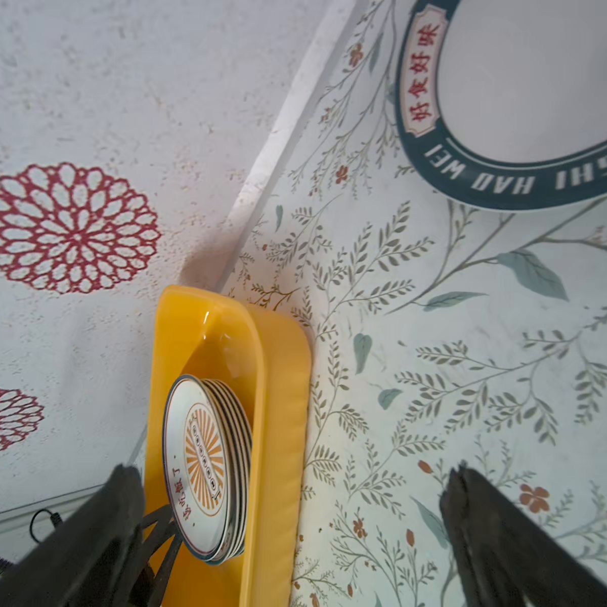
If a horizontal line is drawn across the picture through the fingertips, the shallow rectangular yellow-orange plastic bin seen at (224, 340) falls above it.
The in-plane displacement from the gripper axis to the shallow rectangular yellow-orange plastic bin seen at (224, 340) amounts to 0.09 m to the left and 0.15 m down.
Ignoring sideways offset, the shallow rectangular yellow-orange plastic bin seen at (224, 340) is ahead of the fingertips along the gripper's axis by 0.30 m.
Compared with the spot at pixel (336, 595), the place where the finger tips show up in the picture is higher.
